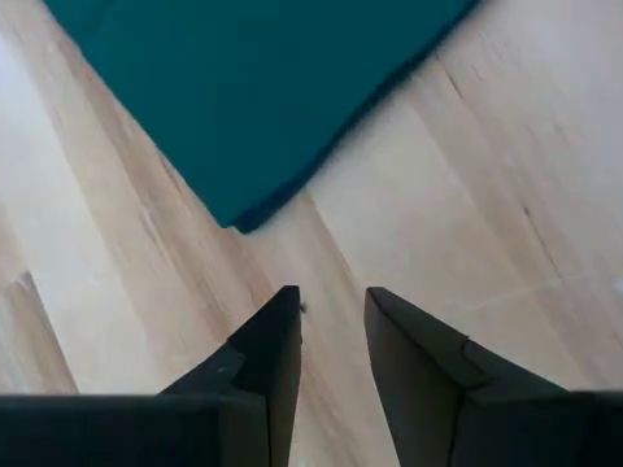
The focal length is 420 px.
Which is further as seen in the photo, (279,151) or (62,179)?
(62,179)

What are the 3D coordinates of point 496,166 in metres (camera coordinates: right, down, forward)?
(0.056, -0.020, 0.130)

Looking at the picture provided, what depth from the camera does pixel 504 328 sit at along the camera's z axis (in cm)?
12.9

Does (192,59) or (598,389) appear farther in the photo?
(192,59)

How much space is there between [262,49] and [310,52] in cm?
1.9

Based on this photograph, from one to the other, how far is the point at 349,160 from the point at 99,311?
0.124m

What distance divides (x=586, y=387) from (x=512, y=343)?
0.87 inches

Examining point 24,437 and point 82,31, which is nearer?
point 24,437

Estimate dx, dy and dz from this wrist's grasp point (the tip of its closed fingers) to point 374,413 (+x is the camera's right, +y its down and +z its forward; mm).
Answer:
(14, 41, 31)

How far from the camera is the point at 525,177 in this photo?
0.127m

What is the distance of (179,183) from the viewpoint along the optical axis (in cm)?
16.4

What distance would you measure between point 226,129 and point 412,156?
0.069m

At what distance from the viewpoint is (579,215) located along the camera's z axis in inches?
4.84

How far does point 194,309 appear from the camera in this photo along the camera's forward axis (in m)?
0.162

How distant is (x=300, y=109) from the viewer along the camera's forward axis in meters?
0.148

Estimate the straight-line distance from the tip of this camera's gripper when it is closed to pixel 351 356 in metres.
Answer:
0.041

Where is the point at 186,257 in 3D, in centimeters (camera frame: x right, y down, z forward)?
(-4.9, 0.9, 16.3)

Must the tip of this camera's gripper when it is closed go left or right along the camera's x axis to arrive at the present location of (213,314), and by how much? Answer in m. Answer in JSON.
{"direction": "left", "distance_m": 0.044}

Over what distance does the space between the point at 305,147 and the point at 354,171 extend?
0.020 m

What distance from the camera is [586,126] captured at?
123 millimetres

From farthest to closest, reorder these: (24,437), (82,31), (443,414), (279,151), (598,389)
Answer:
(82,31), (279,151), (598,389), (443,414), (24,437)

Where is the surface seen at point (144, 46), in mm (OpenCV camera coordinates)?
(-68, -77, 170)

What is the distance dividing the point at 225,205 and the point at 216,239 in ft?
0.044

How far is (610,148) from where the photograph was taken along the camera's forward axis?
0.396ft

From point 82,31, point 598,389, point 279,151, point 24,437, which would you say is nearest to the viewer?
point 24,437

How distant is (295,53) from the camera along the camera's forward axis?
0.489 ft

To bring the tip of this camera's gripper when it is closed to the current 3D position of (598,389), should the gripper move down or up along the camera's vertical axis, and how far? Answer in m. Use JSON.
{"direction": "down", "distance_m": 0.026}
